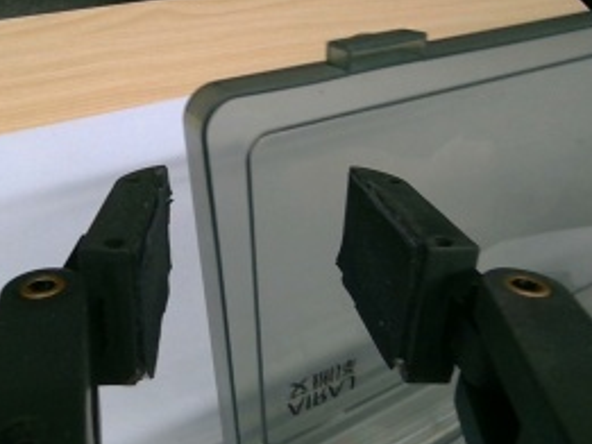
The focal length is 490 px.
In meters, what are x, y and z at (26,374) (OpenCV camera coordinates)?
(-0.032, 0.018, 0.054)

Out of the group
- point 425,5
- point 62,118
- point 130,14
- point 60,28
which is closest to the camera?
point 62,118

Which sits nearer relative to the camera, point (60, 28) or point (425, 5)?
point (60, 28)

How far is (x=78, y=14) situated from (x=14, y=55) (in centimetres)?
5.2

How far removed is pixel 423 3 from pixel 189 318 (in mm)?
329

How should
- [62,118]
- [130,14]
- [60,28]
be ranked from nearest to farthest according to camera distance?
[62,118] → [60,28] → [130,14]

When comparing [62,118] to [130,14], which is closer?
[62,118]

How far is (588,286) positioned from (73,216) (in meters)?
0.239

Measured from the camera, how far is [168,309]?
21.0cm

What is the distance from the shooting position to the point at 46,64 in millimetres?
267

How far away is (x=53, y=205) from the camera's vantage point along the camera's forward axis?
0.696ft

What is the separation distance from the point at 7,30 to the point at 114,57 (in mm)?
65

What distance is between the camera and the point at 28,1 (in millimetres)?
1055

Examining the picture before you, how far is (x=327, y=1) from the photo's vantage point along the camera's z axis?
373 millimetres

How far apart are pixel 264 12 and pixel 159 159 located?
0.539ft

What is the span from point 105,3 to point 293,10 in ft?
3.195

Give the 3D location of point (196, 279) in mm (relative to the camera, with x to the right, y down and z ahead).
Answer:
(-45, 26, 219)

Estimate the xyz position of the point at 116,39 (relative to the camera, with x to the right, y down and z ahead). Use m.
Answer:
(-0.112, -0.114, 0.292)

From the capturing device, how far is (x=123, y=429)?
0.183 meters

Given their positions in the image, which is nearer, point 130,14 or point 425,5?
point 130,14

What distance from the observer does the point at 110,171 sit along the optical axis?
0.229 meters

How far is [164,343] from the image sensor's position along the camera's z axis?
202 millimetres

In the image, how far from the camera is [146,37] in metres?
0.300
